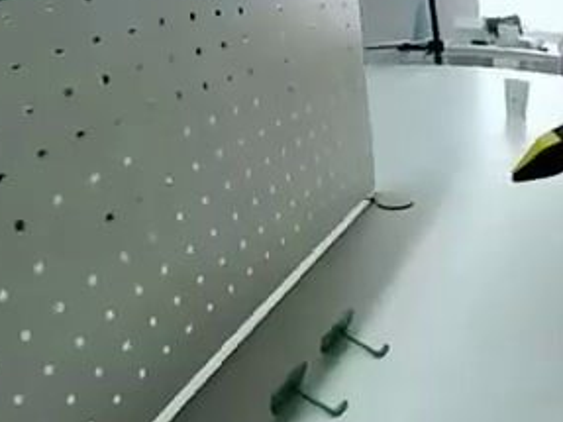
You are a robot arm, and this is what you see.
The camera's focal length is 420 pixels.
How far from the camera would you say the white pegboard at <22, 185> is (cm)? Roughly 18 centimeters.
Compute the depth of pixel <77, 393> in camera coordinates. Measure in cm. Roughly 21 centimeters.
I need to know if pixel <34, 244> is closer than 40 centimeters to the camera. Yes.
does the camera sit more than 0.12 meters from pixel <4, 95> Yes.
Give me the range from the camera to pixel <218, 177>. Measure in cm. Roughly 31 centimeters.
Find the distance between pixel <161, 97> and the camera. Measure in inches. Roughly 10 inches.
